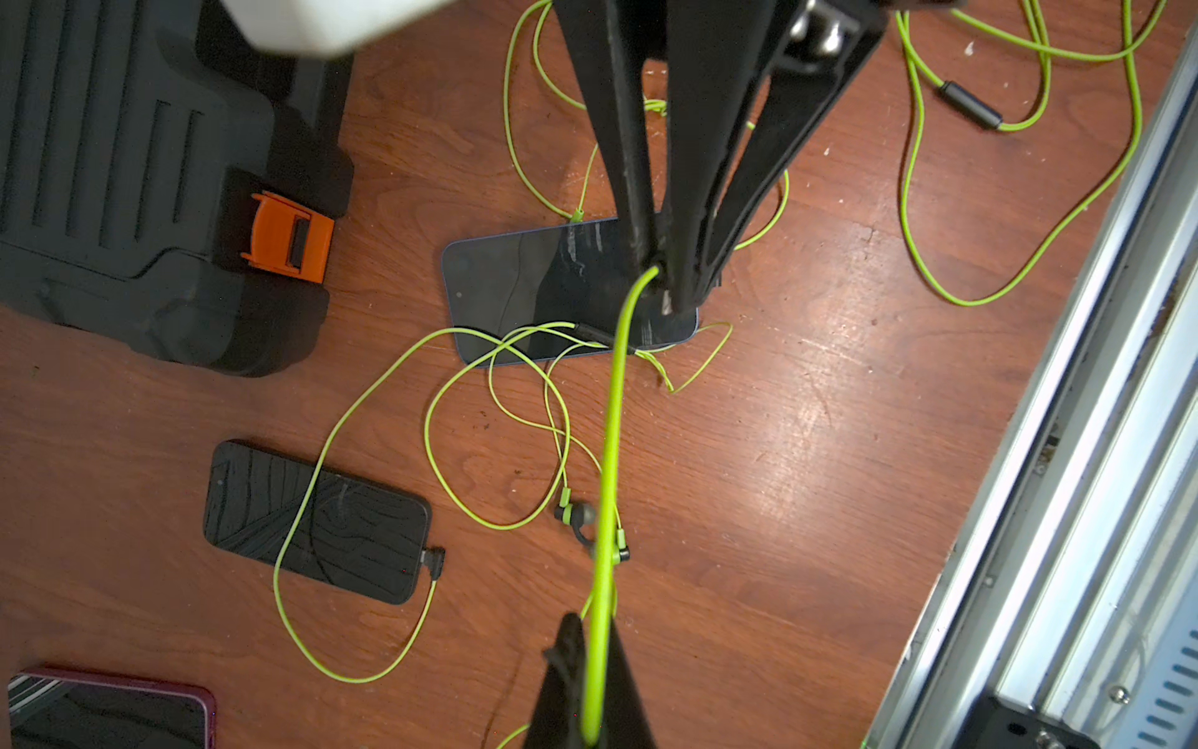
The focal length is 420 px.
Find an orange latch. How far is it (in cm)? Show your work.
Location: (288, 235)
Edges: (251, 227), (329, 246)
Size in pixels = √((329 - 251)² + (246 - 227)²) = 80 px
Actual size ≈ 4.1 cm
Distance = focal length × actual size / size in pixels = 420 × 4.1 / 80 = 21.5 cm
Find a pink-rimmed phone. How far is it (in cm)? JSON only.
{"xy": [98, 713], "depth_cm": 30.6}
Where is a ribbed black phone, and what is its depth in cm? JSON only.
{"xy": [310, 519], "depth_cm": 28.4}
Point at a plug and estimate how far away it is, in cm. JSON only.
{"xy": [435, 560], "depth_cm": 27.9}
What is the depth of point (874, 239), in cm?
24.5
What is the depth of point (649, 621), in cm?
27.5
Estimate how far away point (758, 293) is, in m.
0.252
